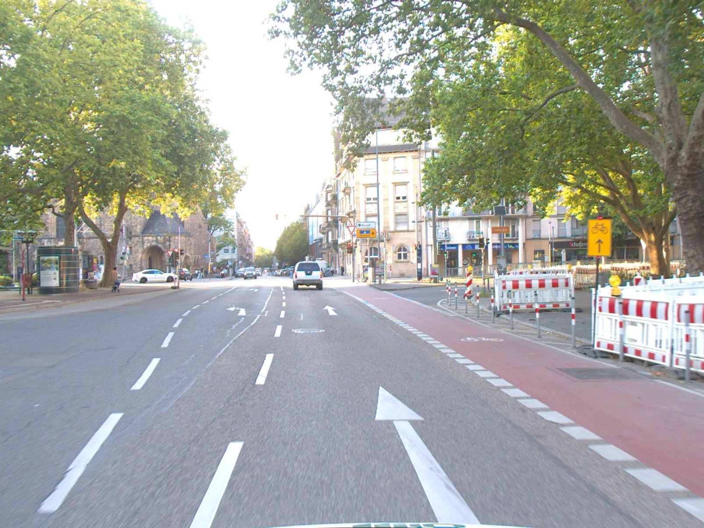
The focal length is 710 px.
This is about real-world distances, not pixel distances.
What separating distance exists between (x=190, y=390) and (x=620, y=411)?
5006 millimetres

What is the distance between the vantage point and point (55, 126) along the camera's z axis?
3265cm

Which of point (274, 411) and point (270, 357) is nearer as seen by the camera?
point (274, 411)

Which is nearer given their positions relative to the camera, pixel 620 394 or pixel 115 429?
pixel 115 429

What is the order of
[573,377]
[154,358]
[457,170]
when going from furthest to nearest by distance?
[457,170] > [154,358] > [573,377]

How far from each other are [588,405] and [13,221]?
2141 inches

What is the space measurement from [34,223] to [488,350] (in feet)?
159

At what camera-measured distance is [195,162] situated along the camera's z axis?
4642 cm

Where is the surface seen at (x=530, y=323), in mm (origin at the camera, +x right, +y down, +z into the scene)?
(4651, 1471, 18362)

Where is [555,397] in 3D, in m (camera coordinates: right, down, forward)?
(2.35, 1.48, 8.18)

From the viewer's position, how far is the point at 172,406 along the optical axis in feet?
24.8

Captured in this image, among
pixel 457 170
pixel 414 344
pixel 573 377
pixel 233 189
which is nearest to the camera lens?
pixel 573 377

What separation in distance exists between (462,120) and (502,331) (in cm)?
2839

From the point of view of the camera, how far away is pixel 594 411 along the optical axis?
7.52 meters

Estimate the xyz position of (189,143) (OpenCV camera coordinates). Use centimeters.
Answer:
(-1046, -742, 4610)

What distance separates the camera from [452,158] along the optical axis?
141ft

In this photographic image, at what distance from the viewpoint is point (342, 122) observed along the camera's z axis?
23.1 meters

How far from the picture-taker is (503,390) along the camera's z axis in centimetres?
866

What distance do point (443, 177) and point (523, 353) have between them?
3261 centimetres

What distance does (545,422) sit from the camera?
6.93 m

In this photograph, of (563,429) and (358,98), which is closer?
(563,429)

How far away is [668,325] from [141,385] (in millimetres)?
7460

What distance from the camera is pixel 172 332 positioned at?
51.0 ft
